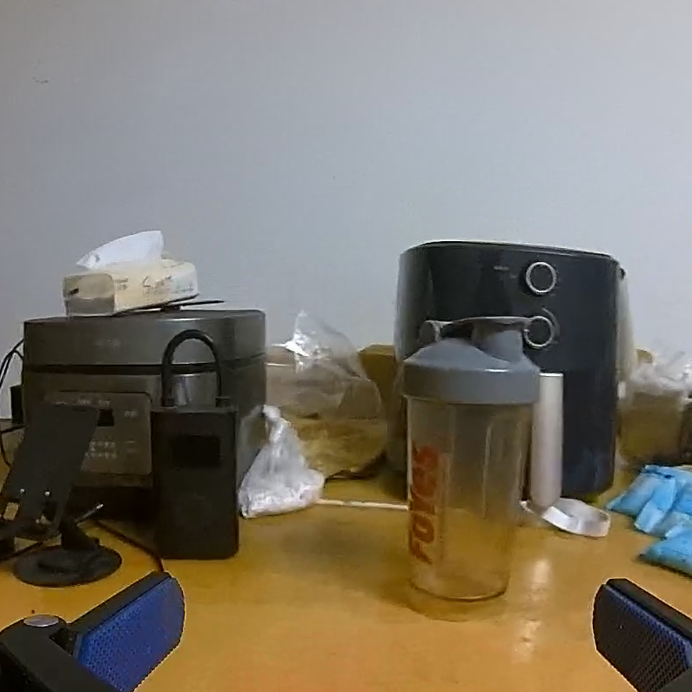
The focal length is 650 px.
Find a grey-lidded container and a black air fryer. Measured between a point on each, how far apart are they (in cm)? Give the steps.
Grey-lidded container: at (472, 385), depth ≈ 39.5 cm
Black air fryer: at (564, 291), depth ≈ 65.9 cm
Offset in the image plane ≈ 18.2 cm
Depth offset = 65.9 − 39.5 = 26.4 cm
Total distance = √(offset in the image plane² + depth offset²) = √(18.2² + 26.4²) = 32.1 cm
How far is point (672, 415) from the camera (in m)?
0.816
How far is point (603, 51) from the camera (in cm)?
102.5
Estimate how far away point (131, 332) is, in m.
0.543
